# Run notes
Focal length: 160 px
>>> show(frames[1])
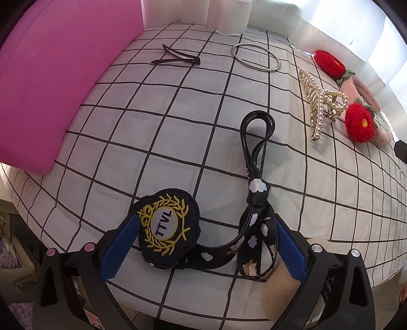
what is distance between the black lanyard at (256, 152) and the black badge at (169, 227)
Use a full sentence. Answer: The segment joining the black lanyard at (256, 152) and the black badge at (169, 227) has a length of 8.4cm.
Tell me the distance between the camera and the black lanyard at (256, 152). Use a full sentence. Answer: The z-distance from the camera to the black lanyard at (256, 152) is 11.8cm.
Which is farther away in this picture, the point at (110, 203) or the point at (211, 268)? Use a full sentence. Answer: In terms of distance to the camera, between the point at (110, 203) and the point at (211, 268) the larger belongs to the point at (110, 203).
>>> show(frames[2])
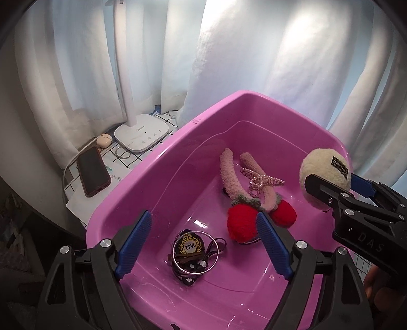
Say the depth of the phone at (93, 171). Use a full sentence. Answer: Relative to the camera, the phone at (93, 171) sits at a depth of 34.2cm.
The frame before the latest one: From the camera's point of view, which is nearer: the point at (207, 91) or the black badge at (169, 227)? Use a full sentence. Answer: Depth-wise, of the point at (207, 91) and the black badge at (169, 227), the nearer is the black badge at (169, 227).
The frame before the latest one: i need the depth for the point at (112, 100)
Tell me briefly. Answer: The depth of the point at (112, 100) is 14.9cm.
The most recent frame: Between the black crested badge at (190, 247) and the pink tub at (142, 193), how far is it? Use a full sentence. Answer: Measured point to point, the pink tub at (142, 193) and the black crested badge at (190, 247) are 15.5cm apart.
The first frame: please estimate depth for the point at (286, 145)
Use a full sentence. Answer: The z-distance from the camera to the point at (286, 145) is 13.3cm.
